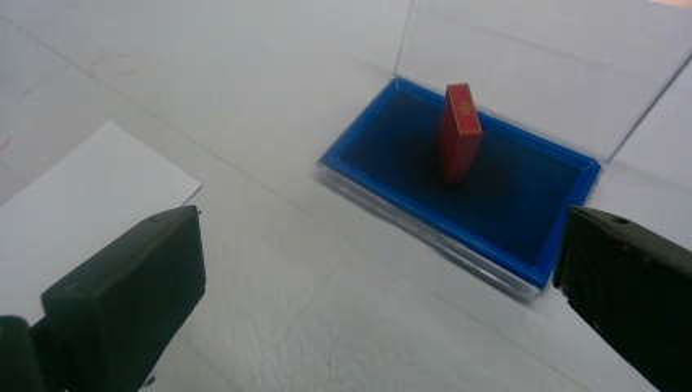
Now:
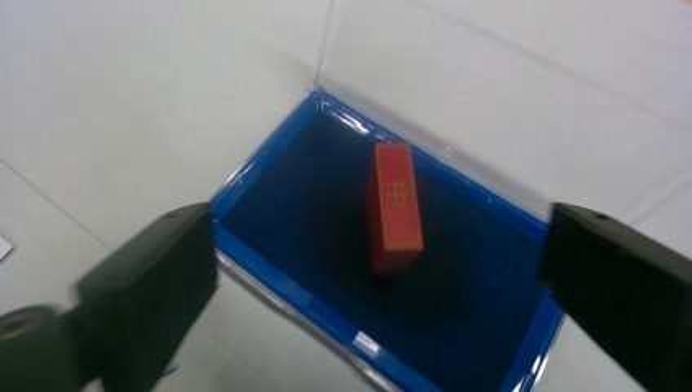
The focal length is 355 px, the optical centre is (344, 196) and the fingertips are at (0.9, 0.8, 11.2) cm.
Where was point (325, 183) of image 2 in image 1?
[407, 133]
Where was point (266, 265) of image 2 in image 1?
[373, 180]
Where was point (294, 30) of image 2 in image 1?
[373, 47]
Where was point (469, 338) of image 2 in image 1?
[517, 219]
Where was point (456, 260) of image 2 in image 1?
[503, 173]
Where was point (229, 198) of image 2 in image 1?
[343, 143]
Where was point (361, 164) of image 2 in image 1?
[431, 121]
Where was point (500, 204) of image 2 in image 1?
[532, 138]
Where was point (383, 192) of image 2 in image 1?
[455, 107]
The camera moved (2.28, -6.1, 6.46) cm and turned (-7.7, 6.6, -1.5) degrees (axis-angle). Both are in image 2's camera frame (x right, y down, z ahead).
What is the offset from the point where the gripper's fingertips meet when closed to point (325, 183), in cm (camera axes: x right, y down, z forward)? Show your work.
Match in image 1: (407, 133)
Lens distortion: small
With the camera's turn undone = (407, 133) rotated by (7.7, -6.6, 1.5) degrees = (369, 85)
Parallax in y = 85 − 183 = -98 px
Pixels from centre = 85 − 196 = -111 px
Depth = (focal length × move down − pixels from centre × move ahead) / parallax = (355 × (-6.1) − (-111) × 6.46) / (-98) = (-2165.5 − (-717.06)) / (-98) = -1448.44 / (-98) = 14.8 cm
Right of the camera = (x − centre x) × depth / focal length = (325 − 344) × 14.8 / 355 = -0.8 cm
Down from the camera = (y − centre y) × depth / focal length = (183 − 196) × 14.8 / 355 = -0.5 cm
Offset = (right, down, depth) − fingertips = (-0.8, -0.5, 14.8) − (0.9, 0.8, 11.2) = (-1.7, -1.3, 3.6) cm
Between the fingers? no
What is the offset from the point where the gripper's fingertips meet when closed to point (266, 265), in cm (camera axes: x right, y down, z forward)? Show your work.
Match in image 1: (373, 180)
Lens distortion: small
With the camera's turn undone = (373, 180) rotated by (7.7, -6.6, 1.5) degrees = (333, 132)
Parallax in y = 132 − 265 = -133 px
Pixels from centre = 132 − 196 = -64 px
Depth = (focal length × move down − pixels from centre × move ahead) / parallax = (355 × (-6.1) − (-64) × 6.46) / (-133) = (-2165.5 − (-413.44)) / (-133) = -1752.06 / (-133) = 13.2 cm
Right of the camera = (x − centre x) × depth / focal length = (266 − 344) × 13.2 / 355 = -2.9 cm
Down from the camera = (y − centre y) × depth / focal length = (265 − 196) × 13.2 / 355 = 2.6 cm
Offset = (right, down, depth) − fingertips = (-2.9, 2.6, 13.2) − (0.9, 0.8, 11.2) = (-3.8, 1.8, 2.0) cm
Between the fingers? no
